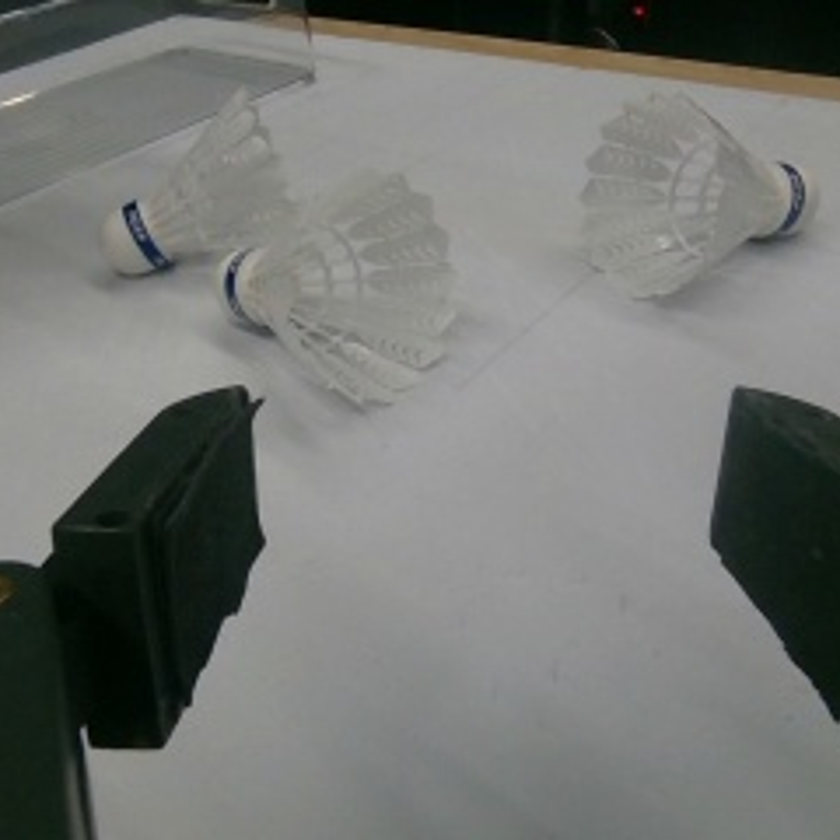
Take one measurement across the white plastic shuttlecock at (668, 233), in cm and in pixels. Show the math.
True span ≈ 5.5 cm
Edges: (630, 294), (729, 138)
Span in the image = √((729 - 630)² + (294 - 138)²) = 185 px
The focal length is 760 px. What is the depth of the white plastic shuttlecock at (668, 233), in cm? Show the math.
Distance = focal length · true span / span in the image = 760 · 5.5 / 185 = 22.6 cm
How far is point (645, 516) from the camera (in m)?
0.18
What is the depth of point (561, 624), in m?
0.16
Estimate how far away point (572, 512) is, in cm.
18.4
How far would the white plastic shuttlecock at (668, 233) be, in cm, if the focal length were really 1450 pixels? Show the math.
Distance = focal length · true span / span in the image = 1450 · 5.5 / 185 = 43.1 cm
